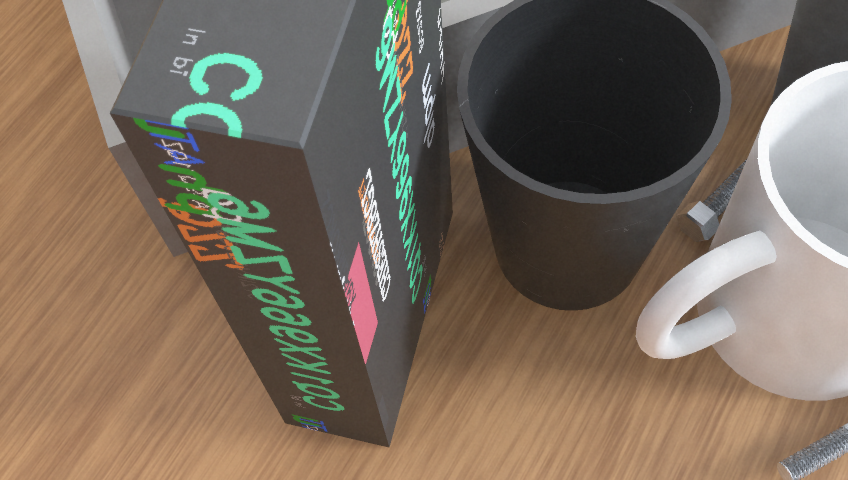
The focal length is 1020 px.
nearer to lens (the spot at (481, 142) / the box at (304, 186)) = box at (304, 186)
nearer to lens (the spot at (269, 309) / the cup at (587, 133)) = spot at (269, 309)
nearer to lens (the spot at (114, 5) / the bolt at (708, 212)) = bolt at (708, 212)
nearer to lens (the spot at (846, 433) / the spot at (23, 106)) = spot at (846, 433)
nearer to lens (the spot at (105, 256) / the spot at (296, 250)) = spot at (296, 250)
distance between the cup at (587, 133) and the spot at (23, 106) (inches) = 9.0
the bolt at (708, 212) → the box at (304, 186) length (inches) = 8.4
